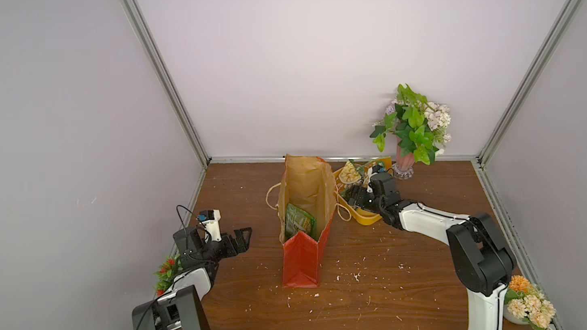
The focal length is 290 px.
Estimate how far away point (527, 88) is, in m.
0.977
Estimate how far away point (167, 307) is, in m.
0.481
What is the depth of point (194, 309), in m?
0.456
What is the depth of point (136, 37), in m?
0.850
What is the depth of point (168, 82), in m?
0.970
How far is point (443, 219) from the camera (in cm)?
61.1
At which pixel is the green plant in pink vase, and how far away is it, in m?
(418, 124), 0.903 m
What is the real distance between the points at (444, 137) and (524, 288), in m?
0.498
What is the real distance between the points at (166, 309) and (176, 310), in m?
0.015
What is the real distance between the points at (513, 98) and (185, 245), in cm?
113.5
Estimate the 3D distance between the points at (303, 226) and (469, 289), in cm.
56.4
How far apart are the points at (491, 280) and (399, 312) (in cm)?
38.0
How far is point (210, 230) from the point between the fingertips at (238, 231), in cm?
11.2
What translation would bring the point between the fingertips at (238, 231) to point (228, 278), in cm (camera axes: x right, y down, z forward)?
-3.4, 15.2, 1.3
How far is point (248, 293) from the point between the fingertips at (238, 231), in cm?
19.0
